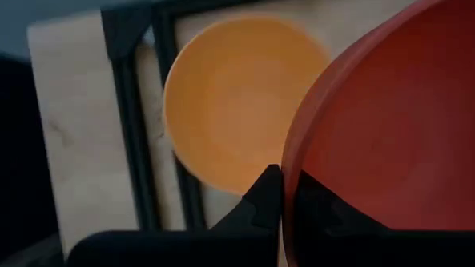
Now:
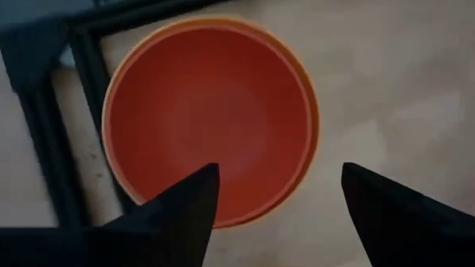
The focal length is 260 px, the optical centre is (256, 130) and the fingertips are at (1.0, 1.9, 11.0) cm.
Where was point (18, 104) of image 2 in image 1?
[110, 69]
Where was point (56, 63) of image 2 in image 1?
[140, 39]
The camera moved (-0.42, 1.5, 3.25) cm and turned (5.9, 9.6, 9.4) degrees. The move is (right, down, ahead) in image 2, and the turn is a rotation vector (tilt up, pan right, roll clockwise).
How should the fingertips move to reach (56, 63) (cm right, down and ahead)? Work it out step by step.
In image 1: (140, 39)
Lens distortion: small
Without the rotation = (140, 39) rotated by (-5.9, -9.6, -9.4) degrees = (75, 86)
Disparity in y = 86 − 63 = 23 px
Pixels from centre = 86 − 130 = -44 px
Depth = (focal length × move down − pixels from centre × move ahead) ÷ disparity = (260 × 1.5 − (-44) × 3.25) ÷ 23 = (390 − (-143)) ÷ 23 = 533 ÷ 23 = 23.2 cm
Right of the camera ≈ -18.1 cm
Down from the camera ≈ -6.1 cm
From the fingertips = (right, down, depth) − fingertips = (-18.1, -6.1, 23.2) − (1.0, 1.9, 11.0) = (-19.1, -8.0, 12.2) cm
Between the fingers? no
